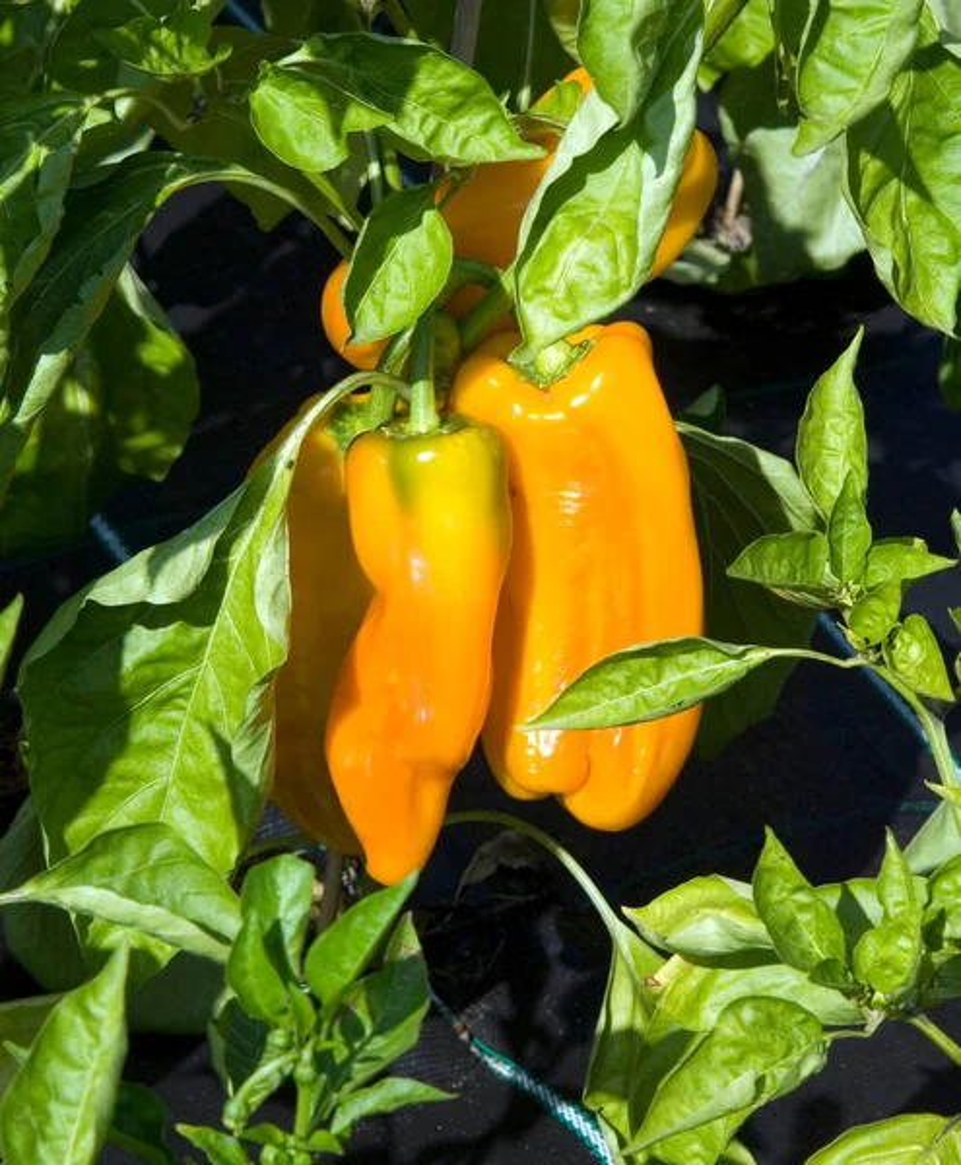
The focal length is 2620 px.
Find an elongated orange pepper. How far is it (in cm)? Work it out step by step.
Pixel: (587, 567)
Opposite edges: (583, 334), (595, 828)
Size in the image = √((595 - 583)² + (828 - 334)²) = 494 px
Actual size ≈ 15.2 cm
Depth = focal length · actual size / size in the image = 2620 · 15.2 / 494 = 80.6 cm
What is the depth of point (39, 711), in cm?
76.8
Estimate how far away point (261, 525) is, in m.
0.76
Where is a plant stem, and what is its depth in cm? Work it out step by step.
Pixel: (565, 865)
Opposite edges: (466, 810), (643, 985)
Size in the image = √((643 - 466)² + (985 - 810)²) = 249 px
Actual size ≈ 8.0 cm
Depth = focal length · actual size / size in the image = 2620 · 8.0 / 249 = 84.2 cm
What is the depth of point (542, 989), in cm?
99.2
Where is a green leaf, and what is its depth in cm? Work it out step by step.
Pixel: (167, 682)
Opposite edges: (59, 857), (296, 430)
Size in the image = √((296 - 59)² + (857 - 430)²) = 488 px
Actual size ≈ 14.3 cm
Depth = focal length · actual size / size in the image = 2620 · 14.3 / 488 = 76.8 cm
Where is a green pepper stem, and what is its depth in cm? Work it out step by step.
Pixel: (422, 379)
Opposite edges: (422, 432), (426, 311)
Size in the image = √((426 - 422)² + (432 - 311)²) = 121 px
Actual size ≈ 3.5 cm
Depth = focal length · actual size / size in the image = 2620 · 3.5 / 121 = 75.8 cm
